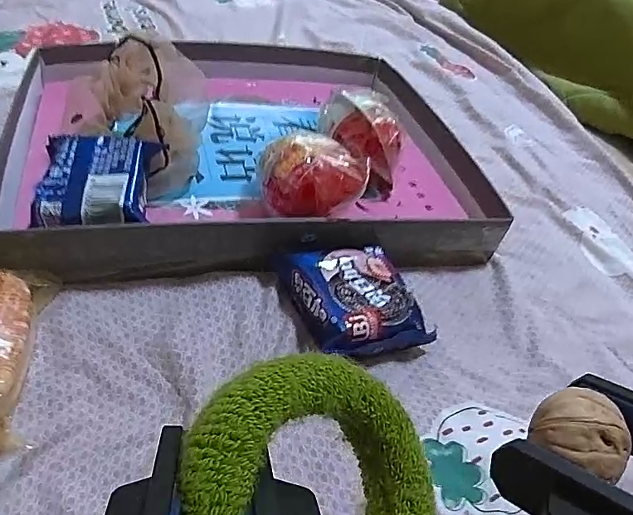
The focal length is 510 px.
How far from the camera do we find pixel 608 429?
0.117 m

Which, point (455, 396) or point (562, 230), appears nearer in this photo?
point (455, 396)

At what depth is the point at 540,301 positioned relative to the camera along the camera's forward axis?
0.990 feet

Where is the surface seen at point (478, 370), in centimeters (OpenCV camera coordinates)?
(8.5, 5.5, 25.1)

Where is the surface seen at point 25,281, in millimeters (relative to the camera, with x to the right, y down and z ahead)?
(-135, 9, 211)

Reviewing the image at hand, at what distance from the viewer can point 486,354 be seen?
0.857ft

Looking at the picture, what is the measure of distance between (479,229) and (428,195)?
59mm

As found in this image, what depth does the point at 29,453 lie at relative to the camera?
0.160 m

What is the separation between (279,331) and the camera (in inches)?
9.43

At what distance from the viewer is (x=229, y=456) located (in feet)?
0.299

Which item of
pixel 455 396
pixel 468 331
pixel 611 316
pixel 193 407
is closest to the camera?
pixel 193 407

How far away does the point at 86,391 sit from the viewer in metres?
0.190

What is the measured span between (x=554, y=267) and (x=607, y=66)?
44.8 centimetres

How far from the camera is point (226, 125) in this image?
0.353 meters

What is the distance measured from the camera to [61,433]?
172mm

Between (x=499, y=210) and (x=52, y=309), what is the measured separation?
0.879ft

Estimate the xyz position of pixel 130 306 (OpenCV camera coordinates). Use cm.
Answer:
(-8.8, 2.3, 23.0)

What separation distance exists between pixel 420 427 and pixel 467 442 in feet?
0.077

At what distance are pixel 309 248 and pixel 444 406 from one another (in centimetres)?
10.2

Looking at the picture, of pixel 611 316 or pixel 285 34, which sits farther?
pixel 285 34

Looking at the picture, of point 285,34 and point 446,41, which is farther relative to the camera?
point 446,41

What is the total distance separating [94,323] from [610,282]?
1.138ft

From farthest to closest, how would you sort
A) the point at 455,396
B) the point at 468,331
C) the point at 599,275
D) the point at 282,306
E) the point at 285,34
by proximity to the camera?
1. the point at 285,34
2. the point at 599,275
3. the point at 468,331
4. the point at 282,306
5. the point at 455,396
